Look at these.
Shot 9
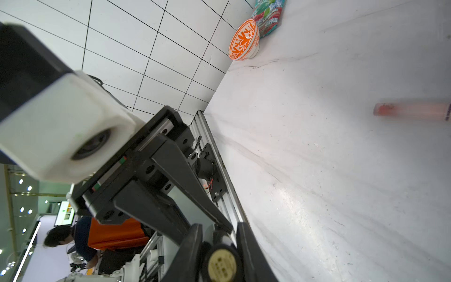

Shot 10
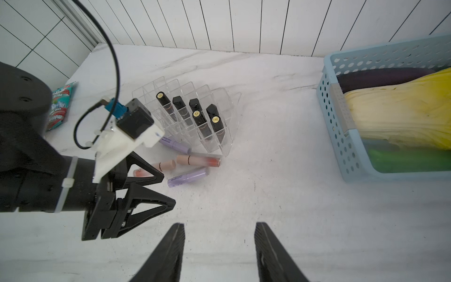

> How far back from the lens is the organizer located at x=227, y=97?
Estimated at 15.5 inches.
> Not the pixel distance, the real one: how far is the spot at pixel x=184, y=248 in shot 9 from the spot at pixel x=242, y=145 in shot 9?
Straight line: 15.8 inches.
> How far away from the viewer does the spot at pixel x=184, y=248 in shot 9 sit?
The depth is 2.8 inches.
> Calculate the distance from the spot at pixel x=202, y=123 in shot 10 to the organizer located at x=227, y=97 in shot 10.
Straight line: 5.3 inches.
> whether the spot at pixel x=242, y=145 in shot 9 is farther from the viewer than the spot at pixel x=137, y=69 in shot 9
No
